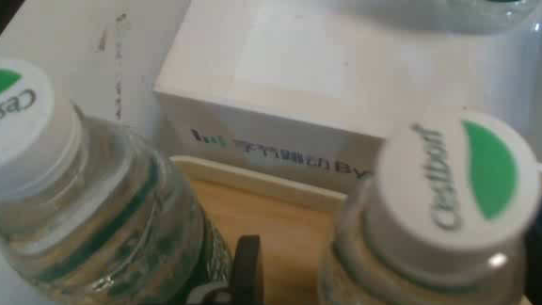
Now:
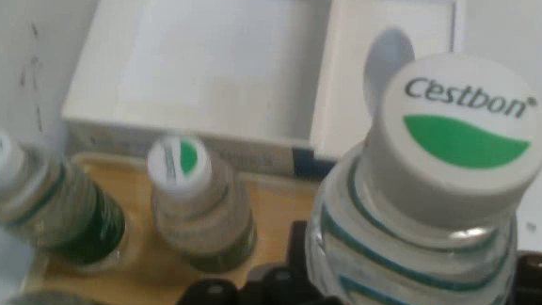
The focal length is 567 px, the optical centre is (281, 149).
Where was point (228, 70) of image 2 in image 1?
[400, 50]
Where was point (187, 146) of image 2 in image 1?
[487, 141]
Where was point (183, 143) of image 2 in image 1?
[476, 133]
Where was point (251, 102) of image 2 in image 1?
[437, 100]
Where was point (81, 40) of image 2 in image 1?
out of view
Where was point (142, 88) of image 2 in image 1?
[269, 68]
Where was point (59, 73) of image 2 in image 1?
[154, 39]
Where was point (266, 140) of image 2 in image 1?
hidden
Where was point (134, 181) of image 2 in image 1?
[247, 204]
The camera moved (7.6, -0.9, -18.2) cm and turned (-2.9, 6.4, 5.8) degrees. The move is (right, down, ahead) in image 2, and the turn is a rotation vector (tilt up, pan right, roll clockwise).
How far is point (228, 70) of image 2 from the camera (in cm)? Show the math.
Same point in image 1: (400, 50)
Lens distortion: small
Corrected for the turn = (400, 50) rotated by (2.9, -6.4, -5.8) degrees = (324, 14)
Disparity in x = 324 − 228 = 96 px
Pixels from centre = 324 − 281 = 43 px
Depth = (focal length × move right − pixels from centre × move ahead) ÷ disparity = (567 × 7.6 − 43 × (-18.2)) ÷ 96 = (4309.2 − (-782.6)) ÷ 96 = 5091.8 ÷ 96 = 53.0 cm
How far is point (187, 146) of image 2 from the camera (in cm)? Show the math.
Same point in image 1: (487, 141)
Lens distortion: small
Corrected for the turn = (487, 141) rotated by (2.9, -6.4, -5.8) degrees = (415, 96)
Disparity in x = 415 − 187 = 228 px
Pixels from centre = 415 − 281 = 134 px
Depth = (focal length × move right − pixels from centre × move ahead) ÷ disparity = (567 × 7.6 − 134 × (-18.2)) ÷ 228 = (4309.2 − (-2438.8)) ÷ 228 = 6748 ÷ 228 = 29.6 cm
